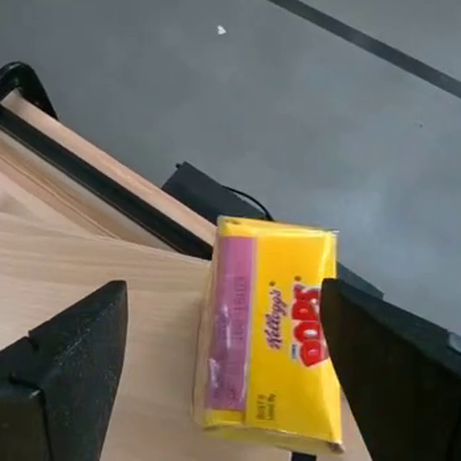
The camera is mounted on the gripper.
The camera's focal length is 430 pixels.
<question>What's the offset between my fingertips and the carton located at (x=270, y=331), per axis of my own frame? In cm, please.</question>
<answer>right by 1.5cm; down by 2.2cm; forward by 1.6cm</answer>
